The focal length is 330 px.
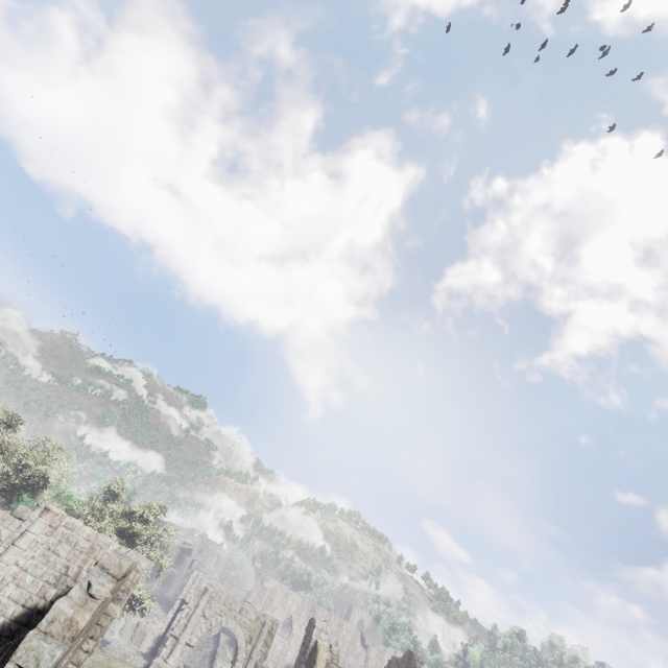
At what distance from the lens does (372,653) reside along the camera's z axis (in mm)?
53312

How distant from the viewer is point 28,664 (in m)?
6.13

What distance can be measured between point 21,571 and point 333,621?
2192 inches

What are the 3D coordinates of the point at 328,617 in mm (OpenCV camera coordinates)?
(-942, 46478, 54781)

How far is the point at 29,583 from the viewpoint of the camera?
14.8 metres

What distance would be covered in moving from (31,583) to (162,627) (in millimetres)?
43458

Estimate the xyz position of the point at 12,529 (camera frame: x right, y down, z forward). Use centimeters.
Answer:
(-1485, 902, 1540)

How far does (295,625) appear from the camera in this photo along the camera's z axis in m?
53.0

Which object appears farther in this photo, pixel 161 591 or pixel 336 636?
pixel 161 591

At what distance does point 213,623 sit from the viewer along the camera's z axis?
26969mm

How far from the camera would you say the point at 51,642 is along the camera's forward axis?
6398mm

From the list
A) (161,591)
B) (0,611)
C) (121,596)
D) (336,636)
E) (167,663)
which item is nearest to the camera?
(121,596)

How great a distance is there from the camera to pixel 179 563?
61.2 m

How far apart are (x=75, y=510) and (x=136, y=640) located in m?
32.7

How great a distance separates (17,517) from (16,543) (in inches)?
48.9

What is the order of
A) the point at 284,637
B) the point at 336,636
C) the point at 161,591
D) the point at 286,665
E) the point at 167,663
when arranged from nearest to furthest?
the point at 167,663
the point at 286,665
the point at 336,636
the point at 161,591
the point at 284,637

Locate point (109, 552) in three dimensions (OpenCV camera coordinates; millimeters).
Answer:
(-6040, 5872, 8969)

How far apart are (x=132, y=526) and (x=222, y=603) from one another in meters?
12.3

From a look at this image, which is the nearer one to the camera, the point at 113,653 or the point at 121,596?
the point at 121,596

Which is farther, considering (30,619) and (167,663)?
(167,663)

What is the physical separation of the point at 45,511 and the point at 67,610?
12.4 m

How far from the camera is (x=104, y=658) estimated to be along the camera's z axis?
23328 mm

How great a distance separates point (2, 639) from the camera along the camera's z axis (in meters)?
13.7
